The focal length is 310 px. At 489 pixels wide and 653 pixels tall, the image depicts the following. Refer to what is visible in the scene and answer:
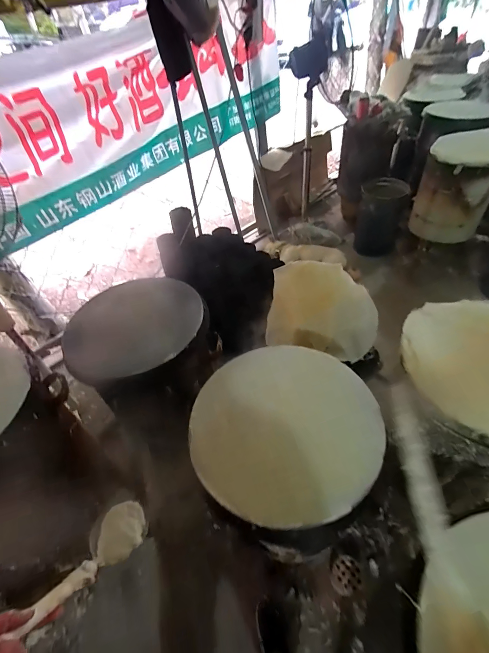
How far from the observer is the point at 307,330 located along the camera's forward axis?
1.10 metres

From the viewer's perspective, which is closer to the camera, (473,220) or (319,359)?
(319,359)

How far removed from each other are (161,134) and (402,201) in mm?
1641

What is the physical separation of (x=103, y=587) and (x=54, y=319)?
59.06 inches

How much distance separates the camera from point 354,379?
0.69 m

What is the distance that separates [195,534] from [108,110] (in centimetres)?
212.7

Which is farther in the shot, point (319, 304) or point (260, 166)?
point (260, 166)

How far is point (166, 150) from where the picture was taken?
205.5 centimetres

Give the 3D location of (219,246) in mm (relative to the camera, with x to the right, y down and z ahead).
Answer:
(-127, -400, 1571)

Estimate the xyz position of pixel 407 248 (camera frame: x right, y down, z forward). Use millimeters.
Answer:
(1218, -584, 2330)

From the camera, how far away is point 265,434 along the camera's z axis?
26.62 inches

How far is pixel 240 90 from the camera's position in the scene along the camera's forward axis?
2.22 metres

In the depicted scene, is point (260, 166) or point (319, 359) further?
point (260, 166)

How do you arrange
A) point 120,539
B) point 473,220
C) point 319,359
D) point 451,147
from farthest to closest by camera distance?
point 473,220
point 451,147
point 319,359
point 120,539

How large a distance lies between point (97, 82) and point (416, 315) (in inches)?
78.80

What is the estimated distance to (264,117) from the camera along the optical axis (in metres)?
2.49

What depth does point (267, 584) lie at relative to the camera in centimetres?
107.2

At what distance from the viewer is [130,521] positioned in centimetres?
54.1

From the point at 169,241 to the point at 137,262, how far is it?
4.063 feet

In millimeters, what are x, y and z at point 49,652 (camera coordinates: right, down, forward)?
(-642, 1074, 1030)

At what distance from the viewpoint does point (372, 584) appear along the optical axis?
40.68 inches

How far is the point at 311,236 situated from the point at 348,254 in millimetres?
364

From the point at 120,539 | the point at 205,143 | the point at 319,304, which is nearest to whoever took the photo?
the point at 120,539
